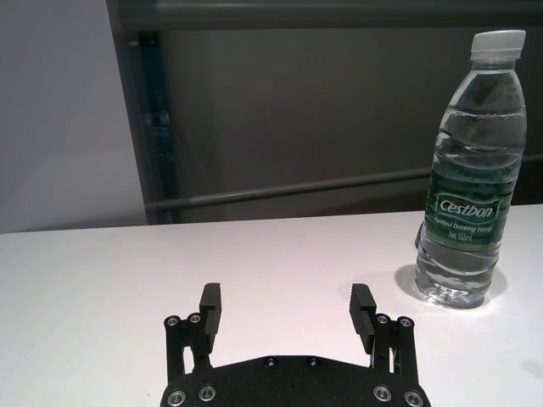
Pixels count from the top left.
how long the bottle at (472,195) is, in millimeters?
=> Approximately 211 millimeters
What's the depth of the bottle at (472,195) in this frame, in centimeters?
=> Approximately 24.2 centimeters
